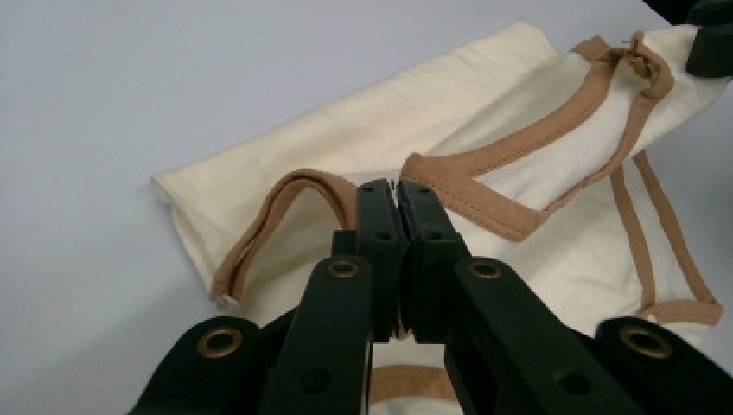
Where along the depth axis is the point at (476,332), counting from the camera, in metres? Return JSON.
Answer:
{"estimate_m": 0.062}
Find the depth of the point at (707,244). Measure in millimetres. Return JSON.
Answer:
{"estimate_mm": 241}
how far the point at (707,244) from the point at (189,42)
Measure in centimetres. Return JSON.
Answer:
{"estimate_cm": 33.7}
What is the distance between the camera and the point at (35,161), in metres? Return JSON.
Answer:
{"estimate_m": 0.151}
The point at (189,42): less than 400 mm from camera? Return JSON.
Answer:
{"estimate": true}
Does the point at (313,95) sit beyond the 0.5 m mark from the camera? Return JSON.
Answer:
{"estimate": false}
